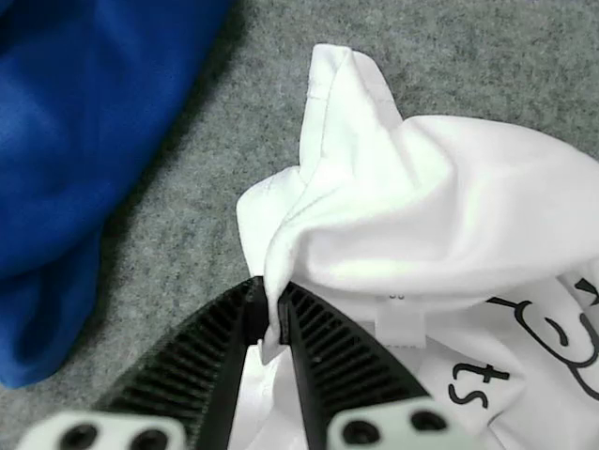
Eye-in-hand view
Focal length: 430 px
The point at (326, 394) vs the small white label seen at (398, 319): is the first one farther from the camera? Return a boolean. false
What's the range from the camera to the blue shirt seen at (84, 140), in centimeters? about 14.1 cm
quick q: the point at (64, 345) farther from cam than the point at (139, 391)? Return a boolean. true
Straight-line distance, the point at (139, 391) to the small white label seen at (398, 319), in centimeters? about 9.0 cm
Next: the point at (377, 208) or the point at (153, 300), which is closer to the camera? the point at (377, 208)
In this photo, does the point at (461, 85) lie less than 40 cm from the point the shot was taken from? Return a boolean. true
Between the point at (326, 394) and the blue shirt seen at (84, 140), what's the distance, in centimeters? about 11.3 cm
Judging from the image, how far is the point at (153, 300) from the point at (577, 54), in centimeters? about 19.4 cm
